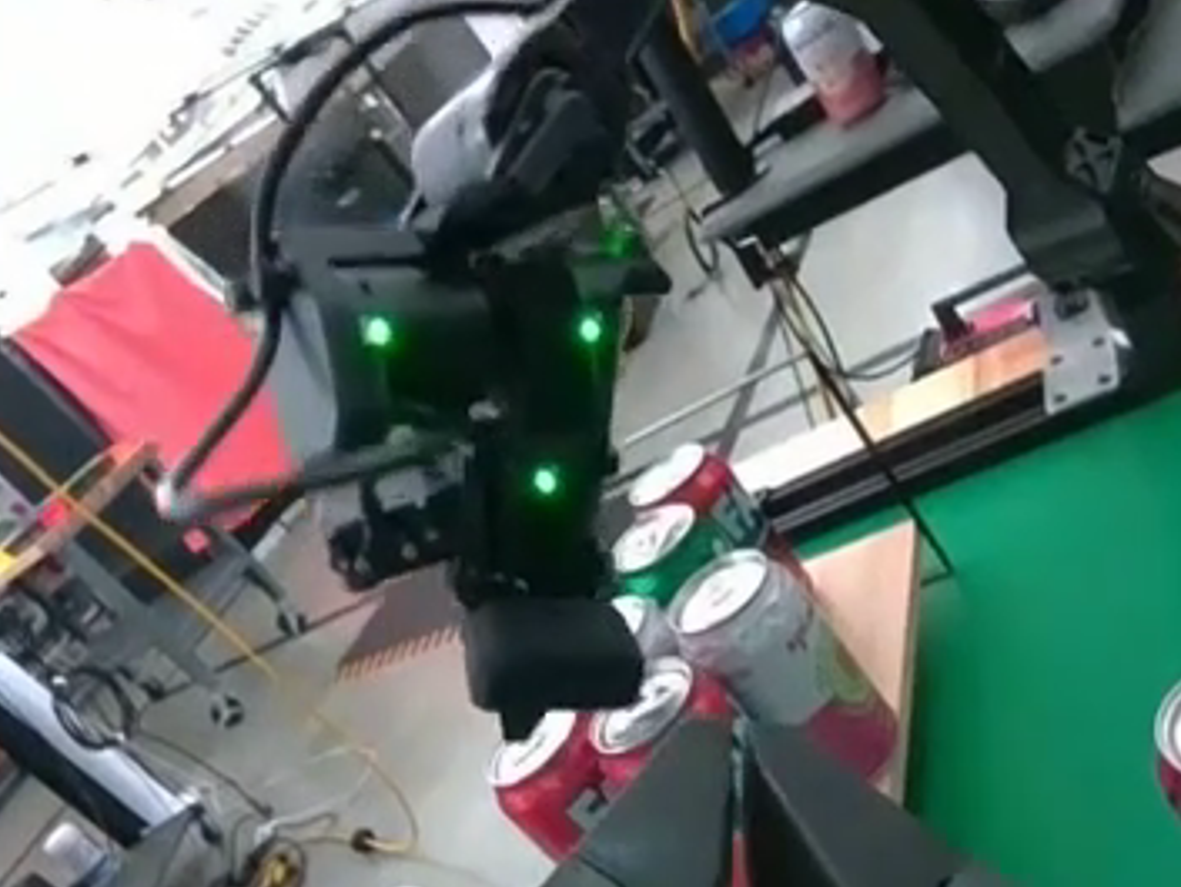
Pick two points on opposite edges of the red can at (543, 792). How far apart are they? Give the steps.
True span ≈ 5.1 cm
Edge pixels: (514, 822), (590, 746)
Span in the image = sqrt((590 - 514)^2 + (822 - 746)^2) = 107 px
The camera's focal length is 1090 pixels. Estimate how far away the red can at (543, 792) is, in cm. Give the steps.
Distance = focal length * true span / span in the image = 1090 * 5.1 / 107 = 52.0 cm
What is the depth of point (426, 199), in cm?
40.7
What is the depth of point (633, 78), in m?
0.40
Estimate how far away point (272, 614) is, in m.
4.76
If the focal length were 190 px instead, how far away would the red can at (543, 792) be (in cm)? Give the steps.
Distance = focal length * true span / span in the image = 190 * 5.1 / 107 = 9.1 cm
